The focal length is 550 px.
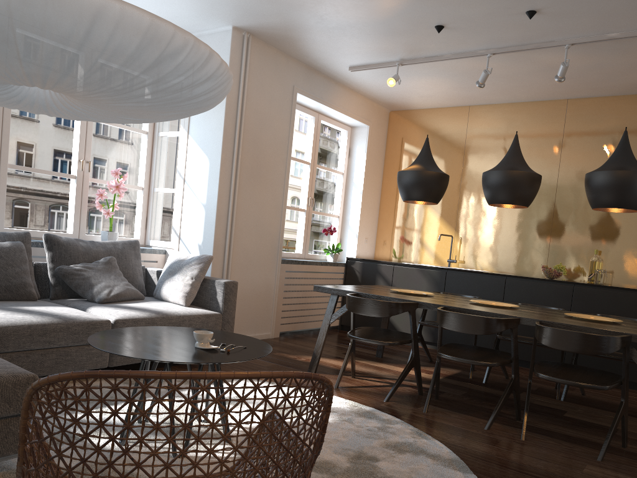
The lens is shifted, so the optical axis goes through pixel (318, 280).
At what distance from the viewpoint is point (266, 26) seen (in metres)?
4.66

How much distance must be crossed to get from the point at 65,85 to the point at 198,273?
245 cm

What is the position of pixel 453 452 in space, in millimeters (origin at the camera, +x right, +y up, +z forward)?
(699, -887, 2843)

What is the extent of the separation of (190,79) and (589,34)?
355cm

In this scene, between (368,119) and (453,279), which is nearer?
(453,279)

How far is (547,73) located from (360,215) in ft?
8.35

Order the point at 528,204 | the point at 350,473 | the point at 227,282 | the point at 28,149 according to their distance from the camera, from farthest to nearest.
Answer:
1. the point at 28,149
2. the point at 227,282
3. the point at 528,204
4. the point at 350,473

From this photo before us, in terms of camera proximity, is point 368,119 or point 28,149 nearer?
point 368,119

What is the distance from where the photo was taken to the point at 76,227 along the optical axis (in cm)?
479

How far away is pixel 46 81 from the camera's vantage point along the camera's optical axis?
186 centimetres

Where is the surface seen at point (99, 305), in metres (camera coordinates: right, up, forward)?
(-1.51, -0.17, 3.78)

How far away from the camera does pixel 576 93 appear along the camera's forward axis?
5.61 meters

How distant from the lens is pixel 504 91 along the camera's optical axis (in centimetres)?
578

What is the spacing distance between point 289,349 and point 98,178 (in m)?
49.9

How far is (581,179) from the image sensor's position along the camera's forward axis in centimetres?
573

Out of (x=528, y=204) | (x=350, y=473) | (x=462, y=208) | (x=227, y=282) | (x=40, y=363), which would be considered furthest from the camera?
(x=462, y=208)

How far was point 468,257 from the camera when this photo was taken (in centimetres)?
643

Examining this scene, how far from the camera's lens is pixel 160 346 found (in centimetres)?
245

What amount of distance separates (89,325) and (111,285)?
72 centimetres

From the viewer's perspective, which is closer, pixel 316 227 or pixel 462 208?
pixel 462 208

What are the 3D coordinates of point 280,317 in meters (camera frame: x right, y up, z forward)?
(-0.40, -0.39, 5.71)

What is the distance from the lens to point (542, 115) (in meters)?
5.96

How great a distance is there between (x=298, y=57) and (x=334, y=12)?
116 cm
